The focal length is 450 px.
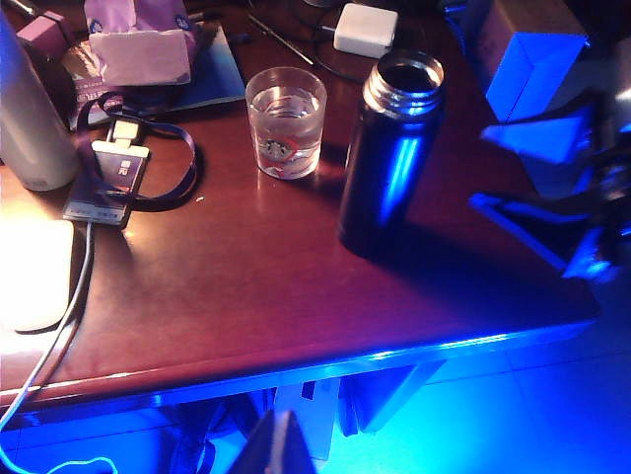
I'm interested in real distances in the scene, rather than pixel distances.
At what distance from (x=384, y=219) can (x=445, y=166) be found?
169mm

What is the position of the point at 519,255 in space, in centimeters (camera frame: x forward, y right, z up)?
(46.4, 20.1, -1.8)

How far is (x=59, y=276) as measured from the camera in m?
0.406

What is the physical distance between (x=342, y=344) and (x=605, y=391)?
126.9cm

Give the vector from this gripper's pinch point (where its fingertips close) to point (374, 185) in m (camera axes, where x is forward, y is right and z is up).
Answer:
(0.263, 0.050, 0.080)

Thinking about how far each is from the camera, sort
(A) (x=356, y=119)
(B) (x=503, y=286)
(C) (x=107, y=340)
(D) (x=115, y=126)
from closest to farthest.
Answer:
(A) (x=356, y=119), (C) (x=107, y=340), (B) (x=503, y=286), (D) (x=115, y=126)

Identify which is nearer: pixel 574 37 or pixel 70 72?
pixel 70 72

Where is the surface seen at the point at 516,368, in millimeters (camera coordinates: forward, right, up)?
(1331, 569, -386)

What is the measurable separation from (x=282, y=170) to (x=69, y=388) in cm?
27.9

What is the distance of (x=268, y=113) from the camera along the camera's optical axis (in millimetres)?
447

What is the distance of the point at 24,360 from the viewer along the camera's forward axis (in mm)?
371

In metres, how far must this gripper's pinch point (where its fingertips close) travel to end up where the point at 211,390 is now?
0.324

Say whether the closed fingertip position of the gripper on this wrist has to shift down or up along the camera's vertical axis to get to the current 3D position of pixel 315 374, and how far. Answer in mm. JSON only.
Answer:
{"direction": "down", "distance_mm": 86}

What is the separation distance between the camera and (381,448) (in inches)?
46.72

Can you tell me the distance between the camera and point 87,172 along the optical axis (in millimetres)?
472

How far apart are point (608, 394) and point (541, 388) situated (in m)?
0.199

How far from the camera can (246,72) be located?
1.916 ft

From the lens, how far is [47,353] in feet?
1.219

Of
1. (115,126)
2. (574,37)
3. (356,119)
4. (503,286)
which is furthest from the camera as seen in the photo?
(574,37)

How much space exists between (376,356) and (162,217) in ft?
0.828

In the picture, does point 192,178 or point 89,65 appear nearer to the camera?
point 192,178

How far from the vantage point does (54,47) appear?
54.9 centimetres

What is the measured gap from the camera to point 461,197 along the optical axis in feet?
1.639

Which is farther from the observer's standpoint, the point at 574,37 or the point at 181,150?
the point at 574,37

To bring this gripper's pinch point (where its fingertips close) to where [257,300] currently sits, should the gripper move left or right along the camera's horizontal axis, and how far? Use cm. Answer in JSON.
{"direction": "left", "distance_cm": 5.2}

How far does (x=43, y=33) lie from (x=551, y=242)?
0.586 m

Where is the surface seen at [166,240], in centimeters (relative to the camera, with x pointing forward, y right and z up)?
(44.3, -15.6, -0.2)
